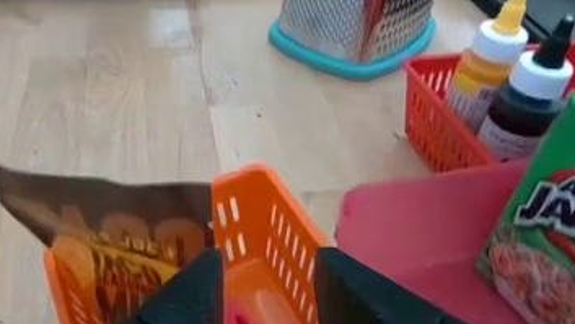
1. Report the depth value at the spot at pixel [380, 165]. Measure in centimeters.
37.7 cm
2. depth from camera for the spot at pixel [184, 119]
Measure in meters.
0.388 m
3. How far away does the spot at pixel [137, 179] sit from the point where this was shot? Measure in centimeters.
33.6 cm
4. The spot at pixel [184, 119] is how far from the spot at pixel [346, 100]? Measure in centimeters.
13.0 cm
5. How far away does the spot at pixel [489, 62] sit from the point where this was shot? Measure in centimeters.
32.7 cm
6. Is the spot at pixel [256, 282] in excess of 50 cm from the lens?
no
